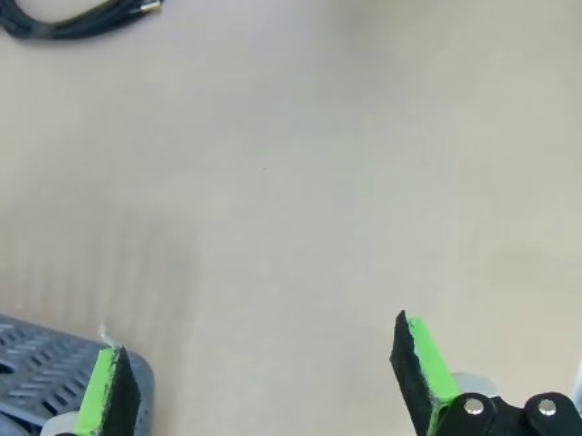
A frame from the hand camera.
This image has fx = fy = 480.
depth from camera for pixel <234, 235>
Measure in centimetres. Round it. 29 cm
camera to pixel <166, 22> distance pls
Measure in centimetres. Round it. 29 cm
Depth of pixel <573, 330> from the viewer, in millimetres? 295 mm
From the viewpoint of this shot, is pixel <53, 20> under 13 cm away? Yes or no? no
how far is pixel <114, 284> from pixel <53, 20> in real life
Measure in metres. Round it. 0.19 m
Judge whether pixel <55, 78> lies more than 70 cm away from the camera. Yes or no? no
